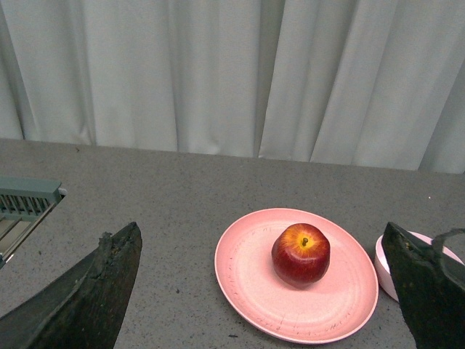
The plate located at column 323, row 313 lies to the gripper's right.
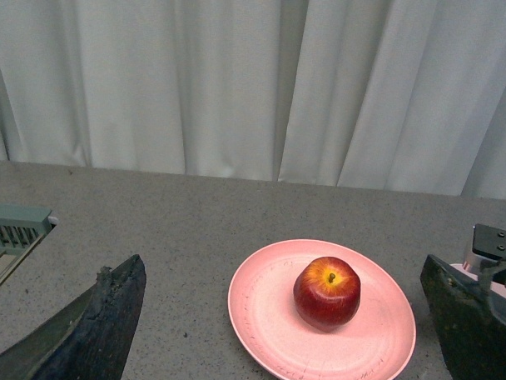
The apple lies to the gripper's right.
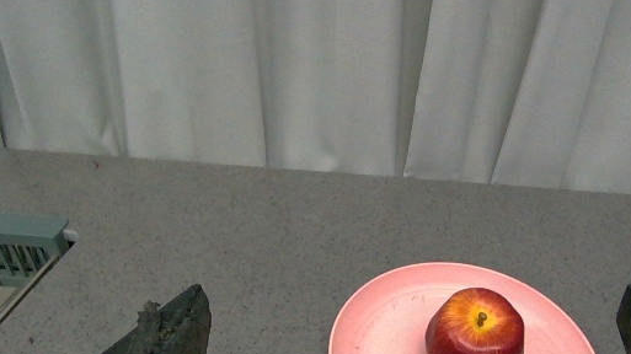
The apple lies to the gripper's right.
